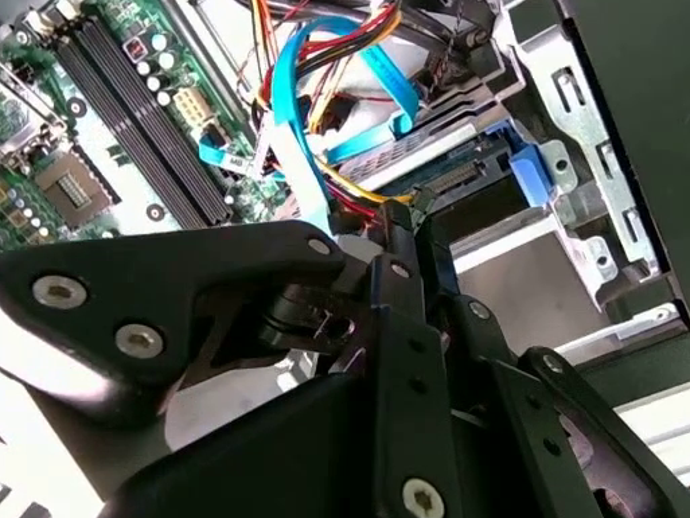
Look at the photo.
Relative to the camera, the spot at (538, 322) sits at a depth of 22.0cm.
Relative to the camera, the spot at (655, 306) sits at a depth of 16.5cm.
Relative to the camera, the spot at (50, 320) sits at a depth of 6.8cm.
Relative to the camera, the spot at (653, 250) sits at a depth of 15.8cm.
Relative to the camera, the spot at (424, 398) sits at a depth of 8.1cm.
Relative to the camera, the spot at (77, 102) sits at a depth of 32.8cm.
